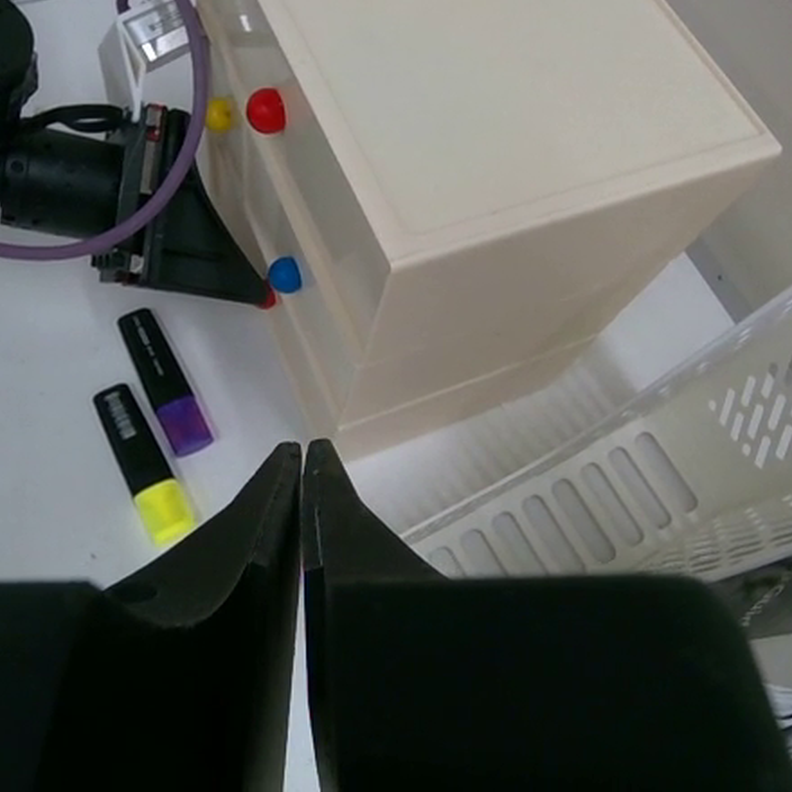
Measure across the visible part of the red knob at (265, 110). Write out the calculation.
Real size ~ 1.8 cm
Endpoints: (265, 89), (265, 134)
Size in pixels = 134 - 89 = 45 px
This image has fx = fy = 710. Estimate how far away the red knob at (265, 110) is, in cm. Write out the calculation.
Depth = focal length * real size / size in pixels = 710 * 1.8 / 45 = 28.4 cm
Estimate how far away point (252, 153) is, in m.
0.370
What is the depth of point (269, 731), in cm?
7.1
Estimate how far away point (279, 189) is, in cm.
33.2
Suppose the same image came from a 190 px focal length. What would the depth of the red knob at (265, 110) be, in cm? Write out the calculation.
Depth = focal length * real size / size in pixels = 190 * 1.8 / 45 = 7.6 cm
